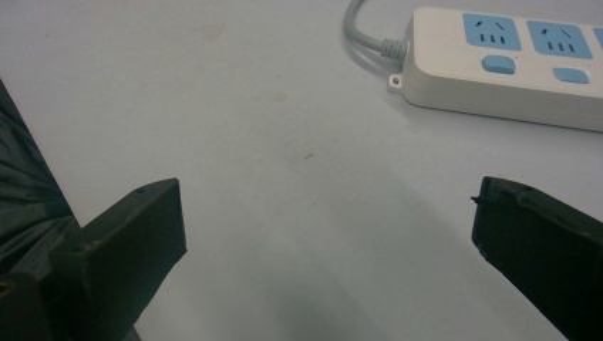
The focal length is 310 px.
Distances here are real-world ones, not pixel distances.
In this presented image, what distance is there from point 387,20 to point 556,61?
0.122m

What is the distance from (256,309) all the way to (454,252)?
0.104 m

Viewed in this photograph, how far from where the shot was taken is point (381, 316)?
144mm

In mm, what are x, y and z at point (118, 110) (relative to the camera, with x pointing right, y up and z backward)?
(-119, 39, -201)

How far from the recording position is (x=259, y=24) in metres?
0.247

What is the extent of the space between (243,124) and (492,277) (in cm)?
16.3

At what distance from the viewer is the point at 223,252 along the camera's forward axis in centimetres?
15.7

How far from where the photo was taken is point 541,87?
17.9cm

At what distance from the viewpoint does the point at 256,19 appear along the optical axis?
0.251 metres

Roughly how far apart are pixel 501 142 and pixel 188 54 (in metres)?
0.224

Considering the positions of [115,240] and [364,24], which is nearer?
[115,240]

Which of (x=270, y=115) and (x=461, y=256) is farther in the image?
(x=270, y=115)

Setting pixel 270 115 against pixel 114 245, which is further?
pixel 270 115

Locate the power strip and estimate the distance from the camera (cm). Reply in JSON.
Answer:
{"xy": [512, 67], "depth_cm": 18.2}

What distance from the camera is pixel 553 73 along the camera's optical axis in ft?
0.606

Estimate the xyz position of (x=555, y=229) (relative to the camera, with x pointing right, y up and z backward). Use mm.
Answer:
(57, -13, -69)

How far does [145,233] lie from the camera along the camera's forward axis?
0.074 metres

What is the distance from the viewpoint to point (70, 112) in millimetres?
199
